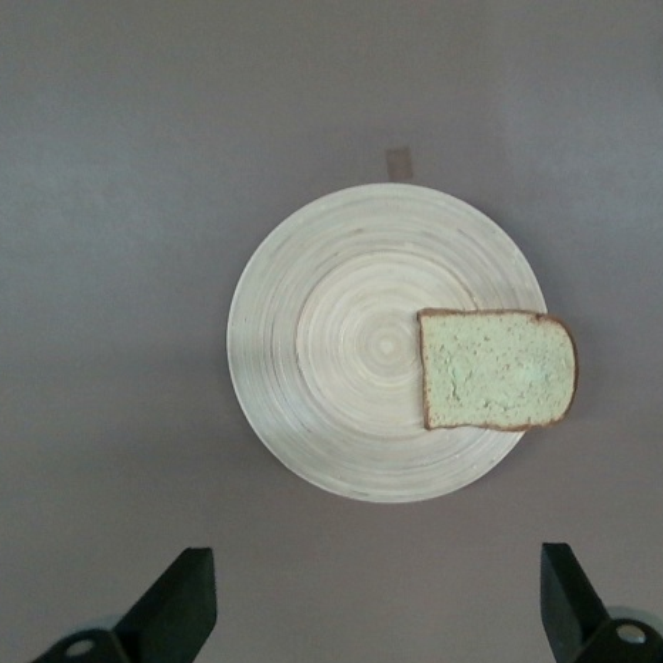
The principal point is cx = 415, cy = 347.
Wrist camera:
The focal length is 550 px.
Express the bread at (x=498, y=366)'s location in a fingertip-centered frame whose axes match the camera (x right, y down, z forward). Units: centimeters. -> (8.5, -4.5, 33.2)
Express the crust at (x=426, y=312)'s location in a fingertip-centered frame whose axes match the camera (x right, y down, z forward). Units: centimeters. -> (2.0, -9.6, 35.8)
